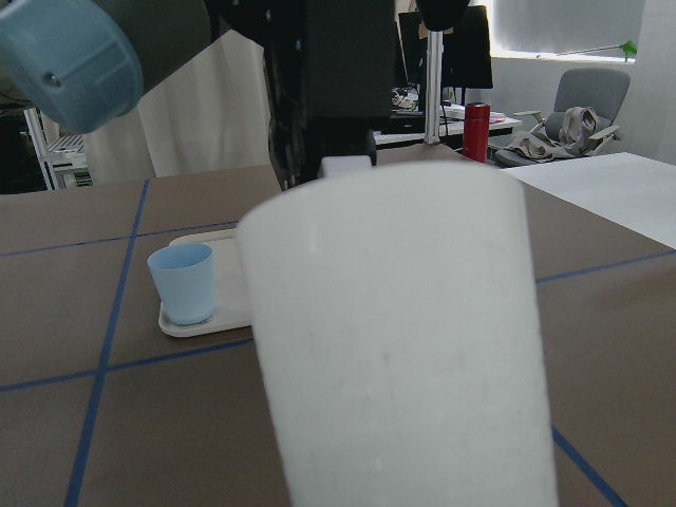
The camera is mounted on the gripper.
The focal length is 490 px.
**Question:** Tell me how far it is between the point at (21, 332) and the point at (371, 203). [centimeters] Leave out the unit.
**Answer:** 64.4

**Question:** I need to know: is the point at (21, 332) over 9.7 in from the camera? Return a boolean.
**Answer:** True

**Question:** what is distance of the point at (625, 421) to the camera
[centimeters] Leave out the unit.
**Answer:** 43.0

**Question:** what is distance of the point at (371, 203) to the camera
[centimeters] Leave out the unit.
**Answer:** 13.4

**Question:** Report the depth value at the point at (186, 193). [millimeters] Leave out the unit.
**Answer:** 1104

